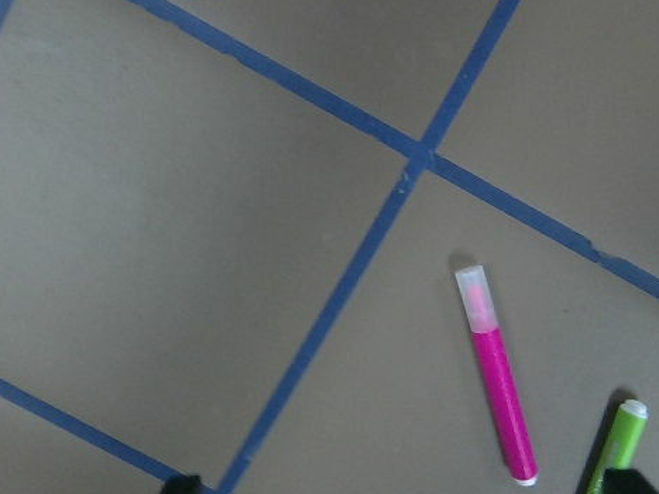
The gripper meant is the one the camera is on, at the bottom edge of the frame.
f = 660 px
Measured at the fingertips, my distance to the pink pen at x=505, y=405 is 22.9 cm.
